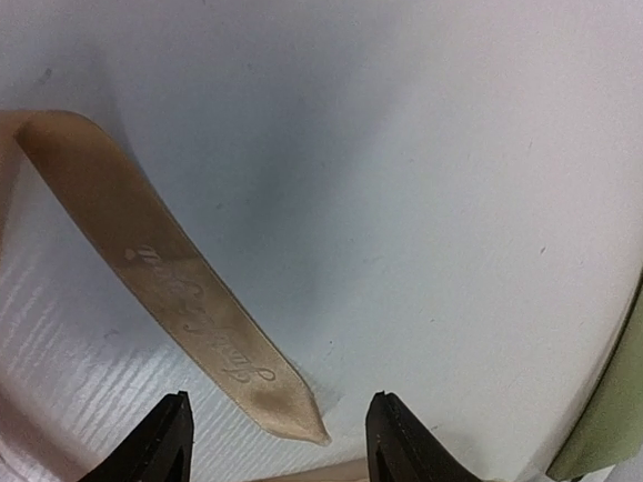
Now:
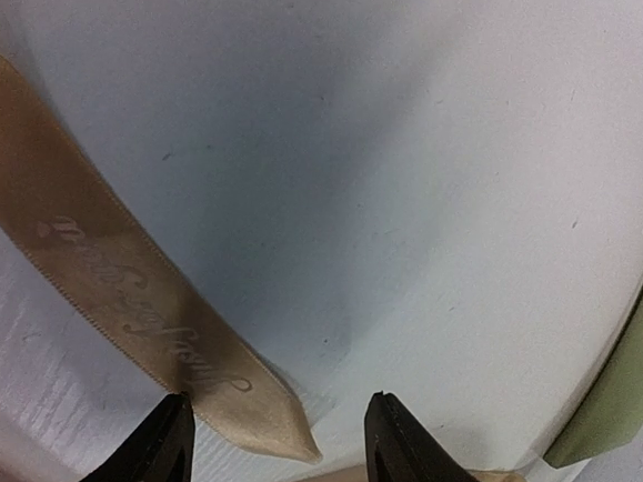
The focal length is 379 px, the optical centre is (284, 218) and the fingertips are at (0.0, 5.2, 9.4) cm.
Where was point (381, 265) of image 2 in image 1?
[371, 284]
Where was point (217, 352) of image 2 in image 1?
[250, 348]
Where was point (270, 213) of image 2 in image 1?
[288, 245]
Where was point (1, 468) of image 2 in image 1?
[63, 453]
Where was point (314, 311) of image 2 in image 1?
[322, 318]
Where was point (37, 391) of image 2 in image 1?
[109, 379]
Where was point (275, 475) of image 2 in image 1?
[293, 461]
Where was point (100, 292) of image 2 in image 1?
[168, 301]
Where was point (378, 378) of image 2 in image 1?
[377, 377]
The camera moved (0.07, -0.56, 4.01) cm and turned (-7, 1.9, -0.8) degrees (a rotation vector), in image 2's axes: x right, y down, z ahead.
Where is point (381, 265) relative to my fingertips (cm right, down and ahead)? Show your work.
Match in image 1: (371, 284)
Lens distortion: small
Without the rotation = (371, 284) rotated by (7, -1.9, 0.8) degrees = (356, 238)
Parallax in y = 238 - 265 = -27 px
Pixels from centre = 238 - 218 = 20 px
Depth = (focal length × move down - pixels from centre × move ahead) / parallax = (379 × (-0.56) - 20 × 4.01) / (-27) = (-212.24 - 80.2) / (-27) = -292.44 / (-27) = 10.8 cm
Right of the camera = (x - centre x) × depth / focal length = (381 - 284) × 10.8 / 379 = 2.8 cm
Down from the camera = (y - centre y) × depth / focal length = (265 - 218) × 10.8 / 379 = 1.3 cm
Offset = (right, down, depth) - fingertips = (2.8, 1.3, 10.8) - (0.0, 5.2, 9.4) = (2.8, -3.9, 1.4) cm
Between the fingers? no
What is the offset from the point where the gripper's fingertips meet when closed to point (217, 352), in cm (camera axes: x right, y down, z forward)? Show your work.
Match in image 1: (250, 348)
Lens distortion: small
Without the rotation = (250, 348) rotated by (7, -1.9, 0.8) degrees = (237, 298)
Parallax in y = 298 - 352 = -54 px
Pixels from centre = 298 - 218 = 80 px
Depth = (focal length × move down - pixels from centre × move ahead) / parallax = (379 × (-0.56) - 80 × 4.01) / (-54) = (-212.24 - 320.8) / (-54) = -533.04 / (-54) = 9.9 cm
Right of the camera ≈ -1.9 cm
Down from the camera ≈ 3.7 cm
Offset = (right, down, depth) - fingertips = (-1.9, 3.7, 9.9) - (0.0, 5.2, 9.4) = (-1.9, -1.5, 0.5) cm
Between the fingers? maybe
